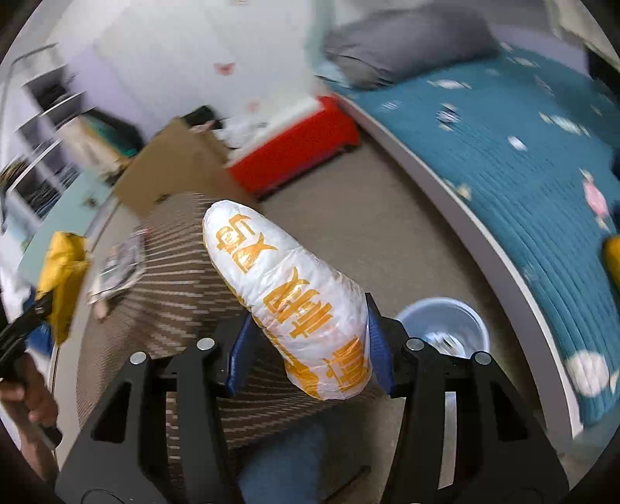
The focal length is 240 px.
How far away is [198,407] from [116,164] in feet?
4.99

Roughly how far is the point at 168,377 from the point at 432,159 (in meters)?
0.63

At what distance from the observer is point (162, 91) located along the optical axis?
1.17 m

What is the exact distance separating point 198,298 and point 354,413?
0.72 metres

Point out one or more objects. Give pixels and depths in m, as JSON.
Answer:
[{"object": "white packet", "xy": [291, 294], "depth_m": 0.090}, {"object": "bin", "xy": [470, 314], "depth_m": 0.422}]

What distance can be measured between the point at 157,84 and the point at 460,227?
6.080 feet

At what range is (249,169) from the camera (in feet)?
4.52

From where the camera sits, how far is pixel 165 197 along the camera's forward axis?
40.28 inches

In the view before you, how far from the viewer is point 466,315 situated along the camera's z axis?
1.454ft

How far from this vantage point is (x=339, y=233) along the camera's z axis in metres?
1.11

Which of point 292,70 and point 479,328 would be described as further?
point 292,70

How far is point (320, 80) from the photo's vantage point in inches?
53.92

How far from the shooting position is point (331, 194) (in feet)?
4.29

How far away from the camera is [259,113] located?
4.844 ft

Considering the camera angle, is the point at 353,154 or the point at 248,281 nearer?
the point at 248,281

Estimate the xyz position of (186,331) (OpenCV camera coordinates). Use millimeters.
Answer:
(-101, 74, 163)

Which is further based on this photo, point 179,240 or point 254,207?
point 254,207

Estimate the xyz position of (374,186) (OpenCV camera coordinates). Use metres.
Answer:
(0.325, -0.272, 1.180)
